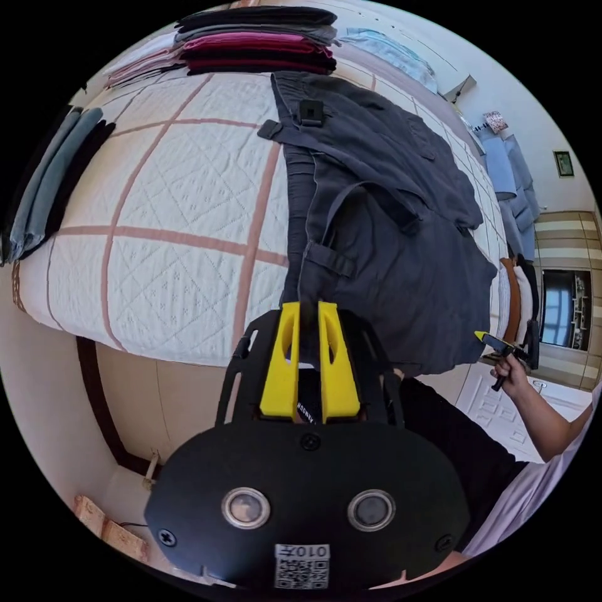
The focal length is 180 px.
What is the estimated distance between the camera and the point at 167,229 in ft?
0.426

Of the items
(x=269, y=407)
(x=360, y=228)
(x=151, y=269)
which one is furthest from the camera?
(x=360, y=228)

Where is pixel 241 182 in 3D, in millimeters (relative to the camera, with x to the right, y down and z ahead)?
(-64, -128, 147)

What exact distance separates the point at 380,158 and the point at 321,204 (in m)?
0.133

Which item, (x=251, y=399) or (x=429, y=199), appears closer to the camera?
(x=251, y=399)

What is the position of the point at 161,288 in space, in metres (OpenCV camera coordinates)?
(-0.137, -0.019, 0.136)

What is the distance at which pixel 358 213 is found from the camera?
175 millimetres

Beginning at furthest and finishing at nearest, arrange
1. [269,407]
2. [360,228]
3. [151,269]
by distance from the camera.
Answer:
1. [360,228]
2. [151,269]
3. [269,407]

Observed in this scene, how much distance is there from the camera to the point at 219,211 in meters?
0.144

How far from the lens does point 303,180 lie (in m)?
0.157

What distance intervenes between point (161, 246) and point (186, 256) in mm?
31

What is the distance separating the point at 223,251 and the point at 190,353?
0.371 ft

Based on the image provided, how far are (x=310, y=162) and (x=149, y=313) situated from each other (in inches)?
9.13

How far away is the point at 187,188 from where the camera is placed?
0.131 meters

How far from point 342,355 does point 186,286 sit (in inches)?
5.85

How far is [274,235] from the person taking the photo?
16.2 cm

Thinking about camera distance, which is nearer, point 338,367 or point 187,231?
point 338,367

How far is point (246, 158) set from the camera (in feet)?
0.479

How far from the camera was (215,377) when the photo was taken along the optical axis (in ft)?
2.068

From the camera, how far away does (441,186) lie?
21.3 cm

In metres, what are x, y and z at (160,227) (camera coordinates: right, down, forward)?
(-0.141, -0.079, 0.127)

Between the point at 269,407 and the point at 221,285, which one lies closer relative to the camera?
the point at 269,407

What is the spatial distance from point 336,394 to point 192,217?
0.609 ft
